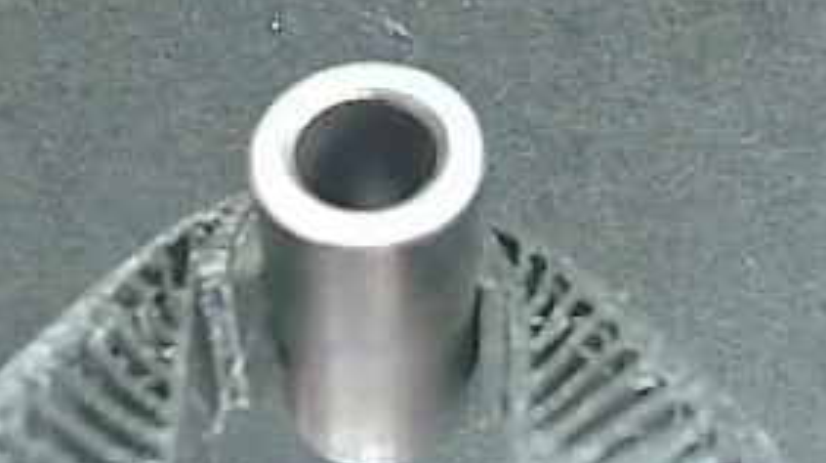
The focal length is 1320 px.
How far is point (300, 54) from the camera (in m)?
0.23
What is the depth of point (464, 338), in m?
0.12
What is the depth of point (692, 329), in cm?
23.0
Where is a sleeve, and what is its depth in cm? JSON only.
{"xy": [367, 297], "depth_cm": 11.0}
